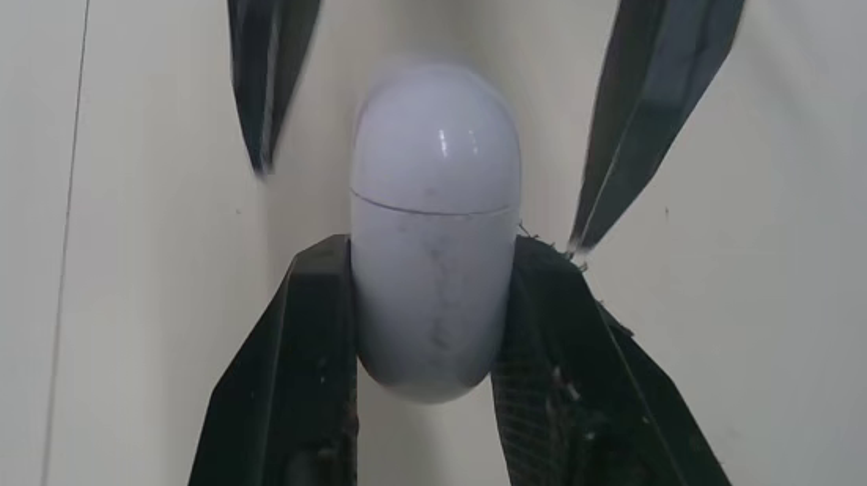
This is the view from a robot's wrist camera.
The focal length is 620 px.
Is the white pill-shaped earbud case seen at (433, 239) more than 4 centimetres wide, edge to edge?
No

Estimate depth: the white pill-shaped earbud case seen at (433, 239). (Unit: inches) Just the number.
2.8

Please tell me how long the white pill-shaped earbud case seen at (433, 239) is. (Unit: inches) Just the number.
1.7

